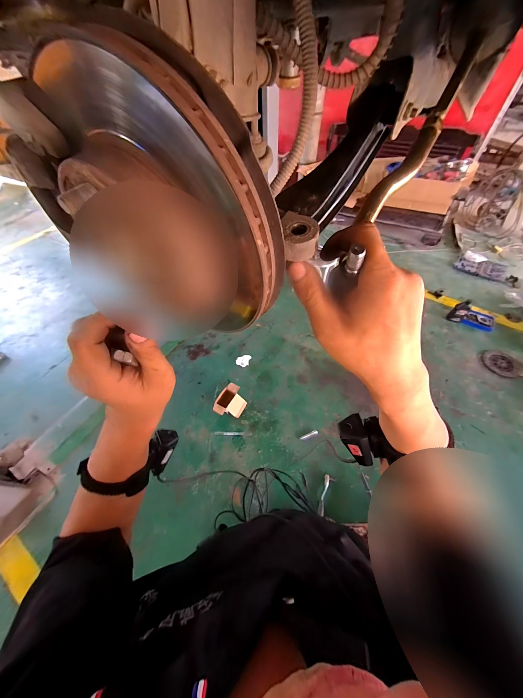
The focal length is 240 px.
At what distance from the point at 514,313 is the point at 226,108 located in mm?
2748

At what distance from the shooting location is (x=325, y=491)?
4.243ft

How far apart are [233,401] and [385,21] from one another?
4.992ft

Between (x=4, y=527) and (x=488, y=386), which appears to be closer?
(x=4, y=527)

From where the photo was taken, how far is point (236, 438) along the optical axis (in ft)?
4.919

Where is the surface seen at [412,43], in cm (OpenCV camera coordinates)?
(16.7, -33.8, 26.5)

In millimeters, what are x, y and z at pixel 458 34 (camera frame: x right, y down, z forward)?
(217, -346, 262)

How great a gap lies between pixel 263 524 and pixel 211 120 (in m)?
0.564

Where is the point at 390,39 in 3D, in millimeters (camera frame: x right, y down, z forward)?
(113, -271, 209)

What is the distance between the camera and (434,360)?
79.08 inches

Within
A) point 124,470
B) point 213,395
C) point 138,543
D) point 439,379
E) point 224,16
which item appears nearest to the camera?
point 224,16

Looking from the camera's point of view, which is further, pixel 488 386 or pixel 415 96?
pixel 488 386

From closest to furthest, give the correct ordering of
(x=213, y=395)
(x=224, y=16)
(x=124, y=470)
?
1. (x=224, y=16)
2. (x=124, y=470)
3. (x=213, y=395)

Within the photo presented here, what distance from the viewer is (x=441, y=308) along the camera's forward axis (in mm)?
2075

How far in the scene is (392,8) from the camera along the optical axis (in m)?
0.197

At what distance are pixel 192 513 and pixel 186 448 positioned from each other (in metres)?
0.341

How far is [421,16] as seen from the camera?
0.249 m

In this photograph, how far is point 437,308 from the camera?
2100 millimetres

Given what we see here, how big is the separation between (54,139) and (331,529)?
690 mm

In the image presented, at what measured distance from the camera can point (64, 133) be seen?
0.594ft

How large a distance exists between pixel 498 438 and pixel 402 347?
6.403 feet

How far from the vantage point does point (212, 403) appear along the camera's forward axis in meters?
1.620

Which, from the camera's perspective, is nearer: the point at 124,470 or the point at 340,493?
the point at 124,470
